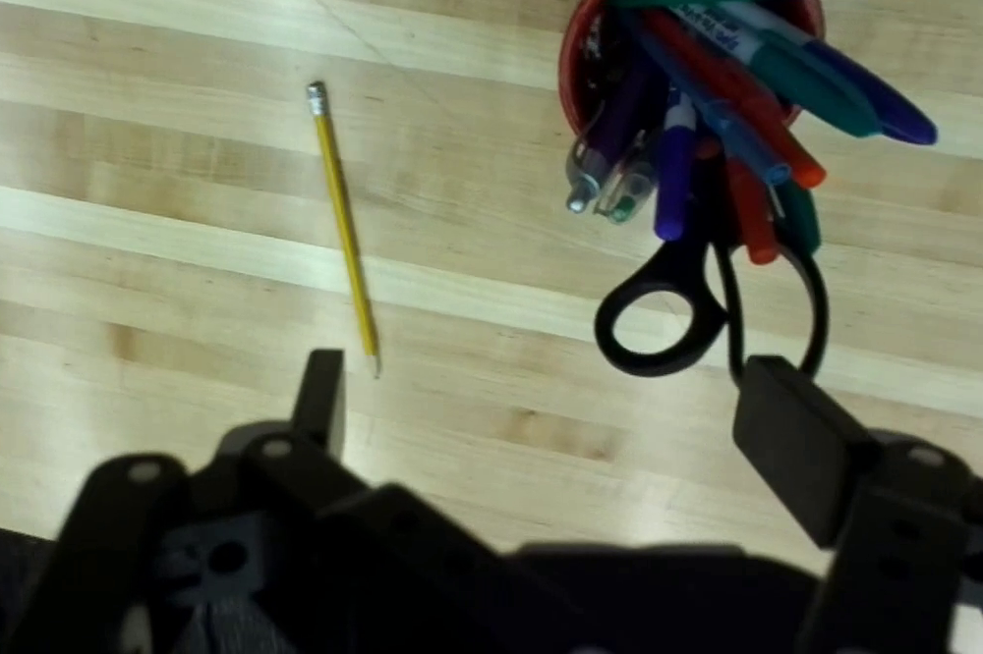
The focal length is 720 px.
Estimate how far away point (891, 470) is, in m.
0.112
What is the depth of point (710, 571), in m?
0.092
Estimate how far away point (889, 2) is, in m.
0.318
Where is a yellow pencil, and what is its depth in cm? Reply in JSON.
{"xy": [345, 227], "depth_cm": 40.4}
